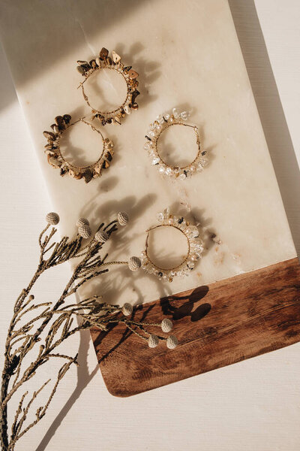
estimated depth of the hoop earring seen at (x=126, y=76): 368 millimetres.
measured depth of the cluster of white stone beads seen at (x=193, y=248): 375 millimetres.
distance from camera to point (x=247, y=119): 377 millimetres.
